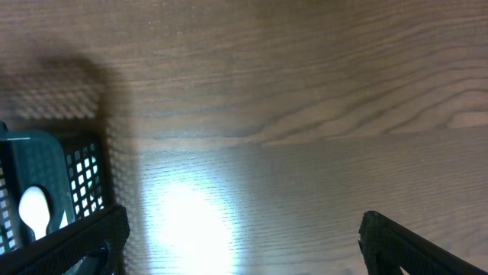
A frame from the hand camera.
[INFO] camera depth of the white spoon seen at (33, 205) (millimeters): 290
[INFO] left or right the white spoon seen at (33, 205): left
